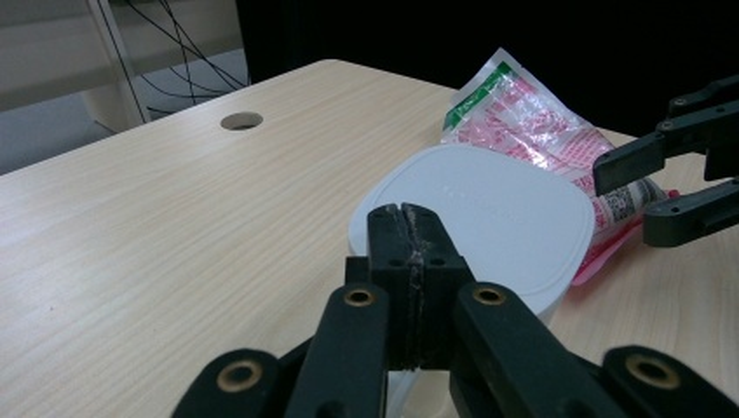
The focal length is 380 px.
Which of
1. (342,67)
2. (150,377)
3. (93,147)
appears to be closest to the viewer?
(150,377)

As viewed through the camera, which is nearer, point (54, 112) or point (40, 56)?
point (40, 56)

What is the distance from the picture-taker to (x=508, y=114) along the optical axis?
1.149 feet

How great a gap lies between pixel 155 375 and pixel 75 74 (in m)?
1.564

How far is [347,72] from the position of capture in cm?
59.2

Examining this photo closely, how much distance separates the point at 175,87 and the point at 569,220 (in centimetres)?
195.7

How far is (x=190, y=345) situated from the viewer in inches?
8.59

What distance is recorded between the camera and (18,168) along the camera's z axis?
1525 mm

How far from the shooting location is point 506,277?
0.112 m

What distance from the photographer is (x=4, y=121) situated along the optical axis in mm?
1830

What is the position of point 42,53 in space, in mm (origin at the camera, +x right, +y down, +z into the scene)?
(-1081, -516, 1242)

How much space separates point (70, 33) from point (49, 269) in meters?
1.422

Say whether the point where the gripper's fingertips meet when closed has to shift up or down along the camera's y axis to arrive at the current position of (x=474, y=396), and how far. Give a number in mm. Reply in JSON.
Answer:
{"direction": "down", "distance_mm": 27}

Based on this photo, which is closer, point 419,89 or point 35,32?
point 419,89

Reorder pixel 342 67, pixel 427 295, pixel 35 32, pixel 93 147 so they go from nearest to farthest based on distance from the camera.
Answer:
pixel 427 295 → pixel 93 147 → pixel 342 67 → pixel 35 32

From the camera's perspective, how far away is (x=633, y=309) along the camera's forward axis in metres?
0.242

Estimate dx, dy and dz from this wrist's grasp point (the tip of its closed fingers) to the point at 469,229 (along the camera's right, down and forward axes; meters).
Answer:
(0.026, 0.000, 0.022)

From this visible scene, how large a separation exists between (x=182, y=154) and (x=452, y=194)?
0.329 meters

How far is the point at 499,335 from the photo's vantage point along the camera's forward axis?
0.202 feet

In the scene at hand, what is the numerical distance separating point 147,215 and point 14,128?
2.143m

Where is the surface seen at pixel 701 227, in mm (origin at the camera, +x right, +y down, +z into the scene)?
(154, 8, 174)

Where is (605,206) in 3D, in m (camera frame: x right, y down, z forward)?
(0.161, -0.002, 0.256)

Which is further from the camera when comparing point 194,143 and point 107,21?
point 107,21

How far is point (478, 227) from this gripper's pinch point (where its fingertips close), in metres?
0.038

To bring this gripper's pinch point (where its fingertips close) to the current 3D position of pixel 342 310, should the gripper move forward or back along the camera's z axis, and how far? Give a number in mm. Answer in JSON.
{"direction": "back", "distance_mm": 45}

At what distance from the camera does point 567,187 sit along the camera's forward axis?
6.33 inches

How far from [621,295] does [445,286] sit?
0.232m
